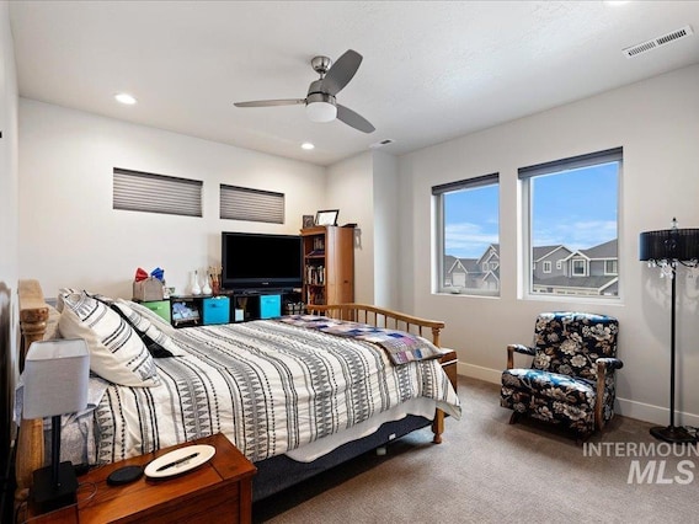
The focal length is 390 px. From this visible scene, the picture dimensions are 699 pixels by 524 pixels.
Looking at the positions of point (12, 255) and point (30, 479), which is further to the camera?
point (12, 255)

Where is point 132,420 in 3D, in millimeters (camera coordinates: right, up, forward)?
(-858, -625, 1566)

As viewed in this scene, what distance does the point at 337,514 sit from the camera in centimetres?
202

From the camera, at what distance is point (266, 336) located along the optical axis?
277 centimetres

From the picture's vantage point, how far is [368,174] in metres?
5.16

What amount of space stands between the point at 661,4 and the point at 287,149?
3847 millimetres

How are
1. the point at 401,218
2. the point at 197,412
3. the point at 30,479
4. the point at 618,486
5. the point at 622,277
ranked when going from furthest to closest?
the point at 401,218
the point at 622,277
the point at 618,486
the point at 197,412
the point at 30,479

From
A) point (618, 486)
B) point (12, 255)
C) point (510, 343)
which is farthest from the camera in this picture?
point (510, 343)

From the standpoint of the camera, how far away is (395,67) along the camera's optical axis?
9.92ft

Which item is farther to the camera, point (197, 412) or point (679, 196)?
point (679, 196)

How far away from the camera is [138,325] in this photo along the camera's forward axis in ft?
7.05

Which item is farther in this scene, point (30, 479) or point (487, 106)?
point (487, 106)

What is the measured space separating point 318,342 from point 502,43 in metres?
2.39

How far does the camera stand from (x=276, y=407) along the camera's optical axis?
6.26 ft

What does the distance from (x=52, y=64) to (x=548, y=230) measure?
455 centimetres

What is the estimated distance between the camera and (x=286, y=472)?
200 cm

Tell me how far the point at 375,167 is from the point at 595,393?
3475mm

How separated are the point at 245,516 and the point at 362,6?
2643 mm

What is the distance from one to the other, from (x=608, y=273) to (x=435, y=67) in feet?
7.86

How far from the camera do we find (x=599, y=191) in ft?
11.9

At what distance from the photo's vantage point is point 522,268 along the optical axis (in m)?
4.14

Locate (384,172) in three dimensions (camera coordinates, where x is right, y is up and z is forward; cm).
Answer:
(47, 119, 524)

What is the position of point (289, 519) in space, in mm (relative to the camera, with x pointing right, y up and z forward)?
(-300, -1300, 1987)
